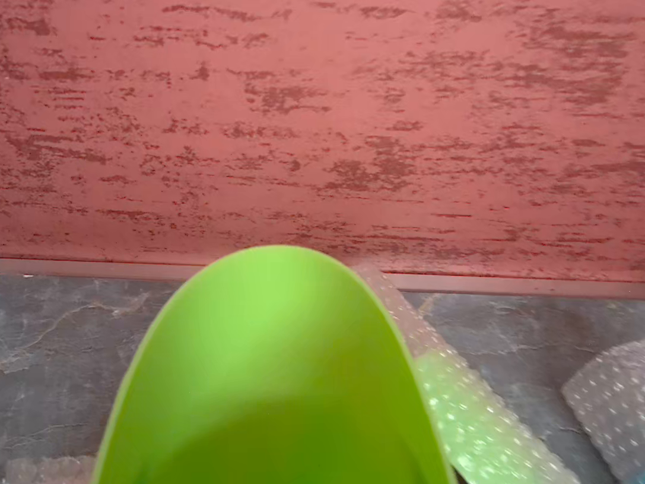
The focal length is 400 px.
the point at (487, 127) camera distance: 31.8 cm
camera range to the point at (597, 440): 29.1 cm
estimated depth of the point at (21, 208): 35.7 cm
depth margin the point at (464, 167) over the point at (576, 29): 6.9 cm
